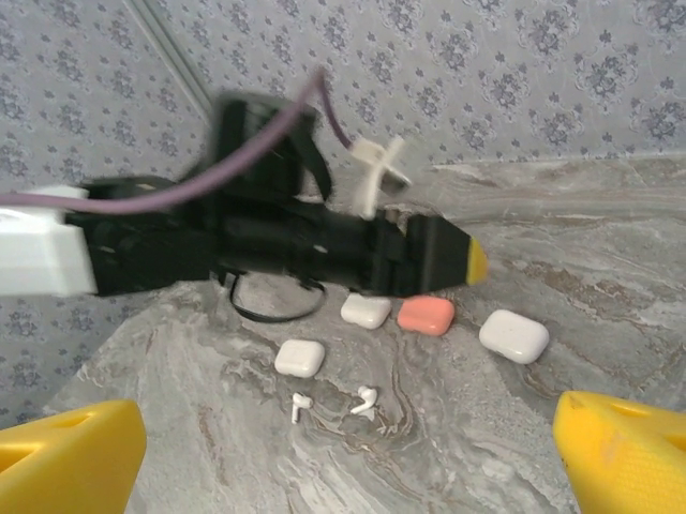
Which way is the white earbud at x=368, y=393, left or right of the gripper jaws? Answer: Right, no doubt.
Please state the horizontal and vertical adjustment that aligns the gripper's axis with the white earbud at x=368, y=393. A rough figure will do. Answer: Move 1 in right and 9 in down.
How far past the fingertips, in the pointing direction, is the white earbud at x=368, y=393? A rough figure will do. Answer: Around 10 in to go.
